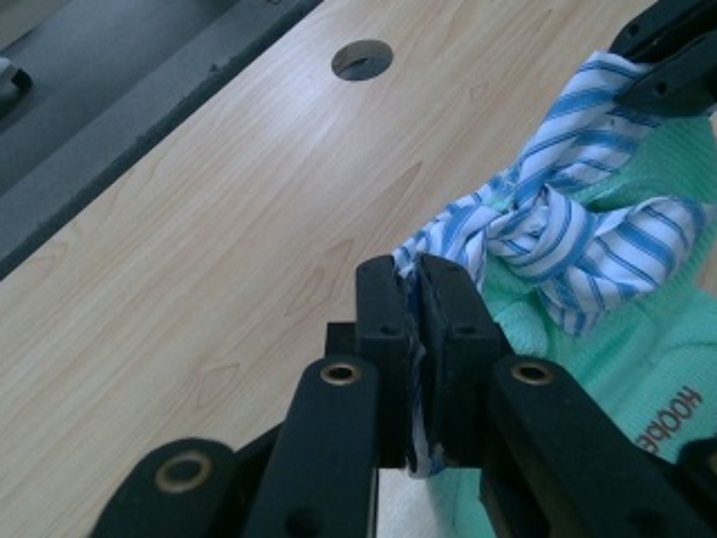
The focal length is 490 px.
**Is the separation between the spot at [404, 34] and the camera under 67 cm? Return a boolean.**
True

**Estimate depth: the spot at [175, 339].**
The depth is 28.5 cm.

**Work out how far the spot at [43, 512] is from the camera's viewpoint.**
The spot at [43, 512] sits about 25.0 cm away.

**How much distance separates the camera from the spot at [664, 335]?**
Roughly 22.2 cm.

**How far is the spot at [491, 41] from me, looking through this camera?**
35.9 cm from the camera.

